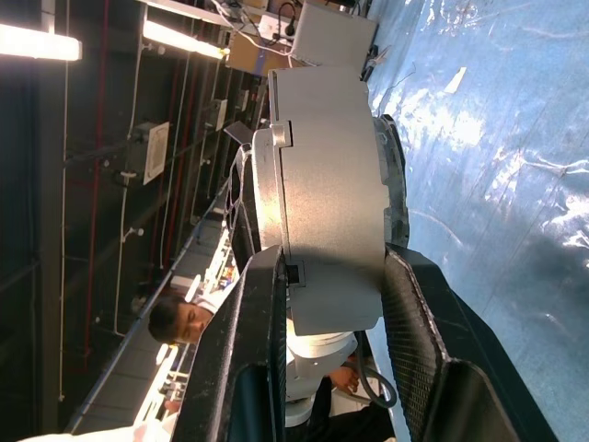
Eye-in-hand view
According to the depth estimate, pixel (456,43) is 350 mm from the camera.
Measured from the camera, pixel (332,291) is 96 mm away.
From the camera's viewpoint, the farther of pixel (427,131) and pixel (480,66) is pixel (427,131).
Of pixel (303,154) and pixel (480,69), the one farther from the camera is pixel (480,69).
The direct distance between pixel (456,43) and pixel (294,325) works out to 360 mm.
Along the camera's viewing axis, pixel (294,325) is 103 mm out.
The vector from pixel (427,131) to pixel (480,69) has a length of 79 mm.
